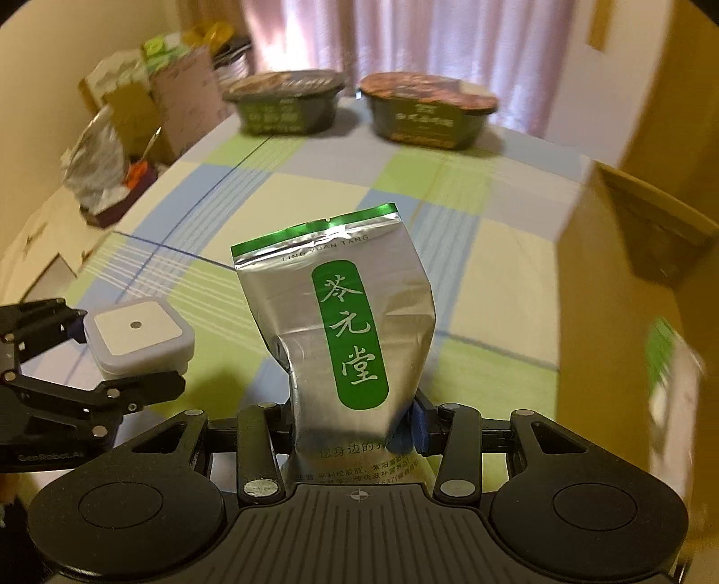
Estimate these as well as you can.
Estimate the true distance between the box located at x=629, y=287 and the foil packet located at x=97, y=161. 131.3 centimetres.
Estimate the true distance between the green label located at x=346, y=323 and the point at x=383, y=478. 5.6 centimetres.
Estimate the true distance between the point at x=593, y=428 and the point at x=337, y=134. 52.0 centimetres.
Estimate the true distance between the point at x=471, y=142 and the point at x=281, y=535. 53.3 centimetres.
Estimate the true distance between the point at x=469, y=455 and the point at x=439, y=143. 48.5 centimetres.
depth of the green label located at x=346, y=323 11.2 centimetres.
